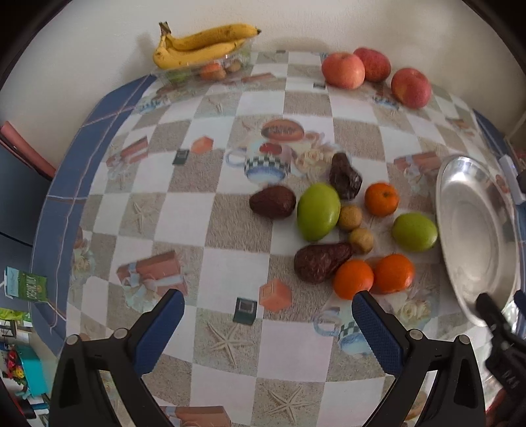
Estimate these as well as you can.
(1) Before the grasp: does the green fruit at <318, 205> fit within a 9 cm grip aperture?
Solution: yes
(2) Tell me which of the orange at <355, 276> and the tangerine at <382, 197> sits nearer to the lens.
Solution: orange
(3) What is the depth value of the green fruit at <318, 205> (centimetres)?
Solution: 17.1
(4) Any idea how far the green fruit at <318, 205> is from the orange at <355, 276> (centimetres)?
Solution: 6.8
